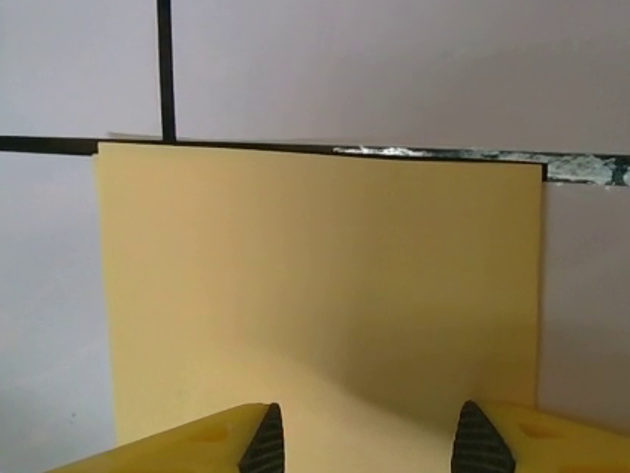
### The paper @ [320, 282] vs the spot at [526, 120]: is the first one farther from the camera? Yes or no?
Yes

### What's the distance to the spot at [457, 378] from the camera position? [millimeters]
92 millimeters

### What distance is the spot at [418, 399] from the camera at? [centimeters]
9.6 centimeters

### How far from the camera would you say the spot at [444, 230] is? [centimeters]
8.9 centimeters

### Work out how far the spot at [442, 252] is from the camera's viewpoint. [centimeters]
8.9 centimeters

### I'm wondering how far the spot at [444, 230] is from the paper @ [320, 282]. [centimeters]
2.6 centimeters

